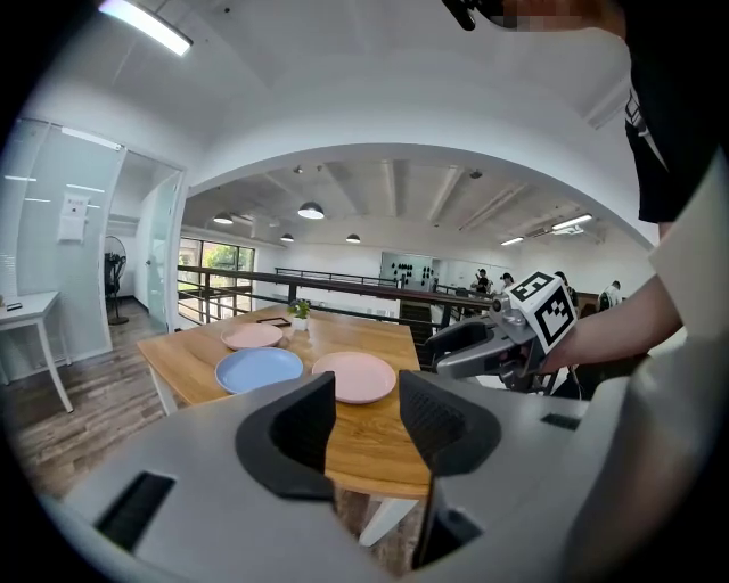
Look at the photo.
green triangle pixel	not in this picture
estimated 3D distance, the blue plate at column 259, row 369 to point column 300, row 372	5.3 inches
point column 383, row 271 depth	254.9 inches
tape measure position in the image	not in frame
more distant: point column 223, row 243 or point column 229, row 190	point column 223, row 243
